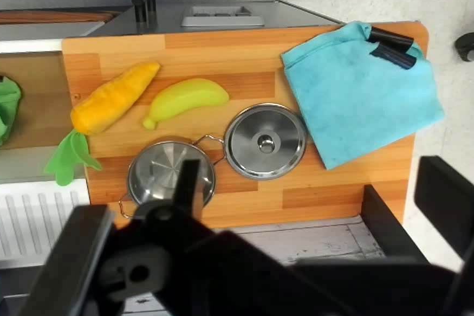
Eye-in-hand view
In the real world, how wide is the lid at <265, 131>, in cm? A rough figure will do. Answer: ~10cm.
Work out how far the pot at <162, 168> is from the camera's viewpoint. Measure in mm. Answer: ~464mm.
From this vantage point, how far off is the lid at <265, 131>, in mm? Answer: ~461mm.
